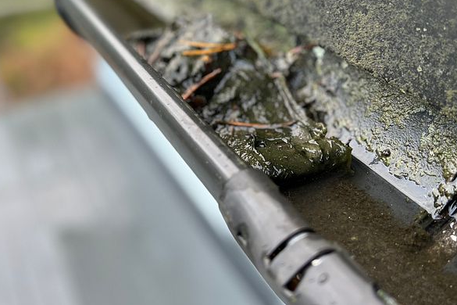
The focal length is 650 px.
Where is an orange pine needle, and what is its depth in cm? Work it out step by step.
Location: (208, 44)
Opposite edges: (179, 42), (234, 46)
Size in the image = sqrt((234 - 179)^2 + (46 - 42)^2) = 55 px
Actual size: about 3.7 cm
Depth = focal length * actual size / size in the image = 650 * 3.7 / 55 = 43.7 cm
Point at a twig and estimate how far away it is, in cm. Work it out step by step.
Location: (255, 124)
Opposite edges: (215, 123), (295, 122)
Size in the image = sqrt((295 - 215)^2 + (123 - 122)^2) = 80 px
Actual size: about 4.7 cm
Depth = focal length * actual size / size in the image = 650 * 4.7 / 80 = 38.2 cm
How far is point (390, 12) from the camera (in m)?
0.335
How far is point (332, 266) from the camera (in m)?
0.261
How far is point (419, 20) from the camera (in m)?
0.323
